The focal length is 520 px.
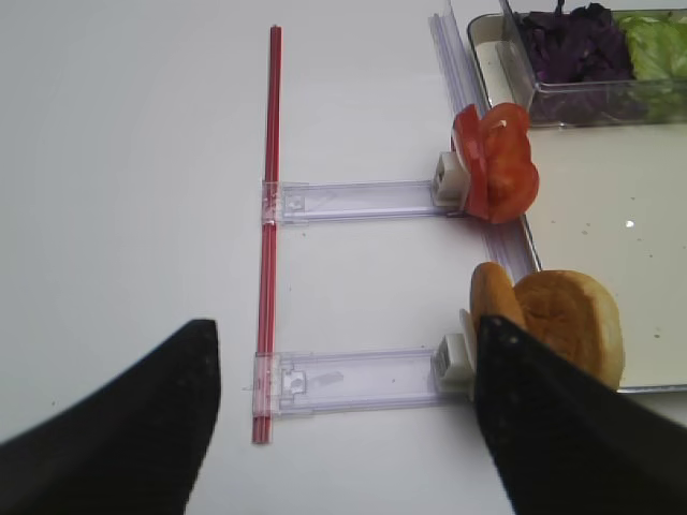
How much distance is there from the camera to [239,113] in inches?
18.25

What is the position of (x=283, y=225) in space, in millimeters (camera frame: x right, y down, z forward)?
(-46, -5, 397)

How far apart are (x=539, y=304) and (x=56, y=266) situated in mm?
327

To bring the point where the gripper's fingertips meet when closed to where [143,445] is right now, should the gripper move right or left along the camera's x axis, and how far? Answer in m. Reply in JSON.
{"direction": "left", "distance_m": 0.031}

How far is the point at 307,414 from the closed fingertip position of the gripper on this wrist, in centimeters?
21.8

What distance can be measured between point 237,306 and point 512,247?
0.661 feet

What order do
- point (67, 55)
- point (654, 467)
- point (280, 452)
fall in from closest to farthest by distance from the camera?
1. point (654, 467)
2. point (280, 452)
3. point (67, 55)

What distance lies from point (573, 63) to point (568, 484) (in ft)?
1.462

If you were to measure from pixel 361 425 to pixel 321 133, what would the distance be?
9.54 inches

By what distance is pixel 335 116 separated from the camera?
46.1 centimetres

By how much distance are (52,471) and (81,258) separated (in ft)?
1.172

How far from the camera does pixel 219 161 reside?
43.2 centimetres

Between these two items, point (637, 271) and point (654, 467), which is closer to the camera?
point (654, 467)

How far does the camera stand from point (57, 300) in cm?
36.3

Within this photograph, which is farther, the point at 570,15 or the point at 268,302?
the point at 570,15

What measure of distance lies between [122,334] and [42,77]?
28.5 centimetres

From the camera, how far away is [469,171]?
0.356 metres

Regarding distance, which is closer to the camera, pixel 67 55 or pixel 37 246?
pixel 37 246

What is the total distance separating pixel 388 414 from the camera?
32.2cm

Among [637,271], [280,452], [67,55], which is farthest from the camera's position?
[67,55]

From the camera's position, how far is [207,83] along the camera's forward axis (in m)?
0.484

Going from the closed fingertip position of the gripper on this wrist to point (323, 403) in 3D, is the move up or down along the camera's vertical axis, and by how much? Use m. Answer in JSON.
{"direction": "down", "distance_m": 0.077}

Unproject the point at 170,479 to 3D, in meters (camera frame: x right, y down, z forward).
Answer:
(-0.030, 0.042, 0.090)

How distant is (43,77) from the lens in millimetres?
489

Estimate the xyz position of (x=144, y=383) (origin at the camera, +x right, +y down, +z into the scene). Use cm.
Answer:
(-3.3, 2.5, 8.7)

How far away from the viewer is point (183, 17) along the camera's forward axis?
0.538 m

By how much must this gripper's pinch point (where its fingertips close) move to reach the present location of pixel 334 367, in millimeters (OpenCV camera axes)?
(-8, 58, 216)
